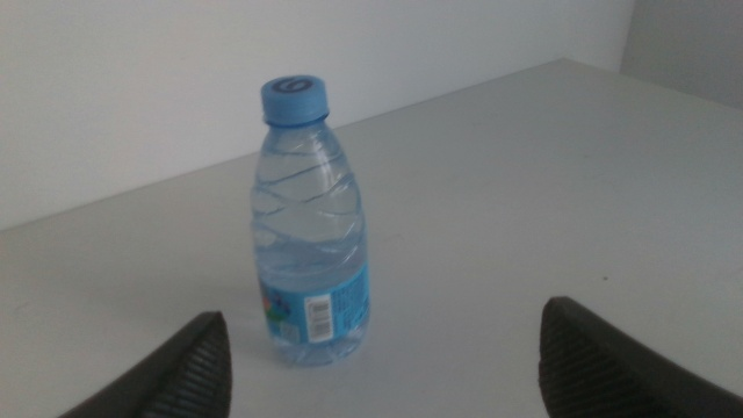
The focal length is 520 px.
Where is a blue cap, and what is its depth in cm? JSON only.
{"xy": [293, 94], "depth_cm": 25.0}
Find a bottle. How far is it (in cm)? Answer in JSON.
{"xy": [318, 317], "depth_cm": 30.4}
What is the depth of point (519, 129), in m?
0.62
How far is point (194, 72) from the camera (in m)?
0.50
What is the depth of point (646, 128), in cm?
61.0
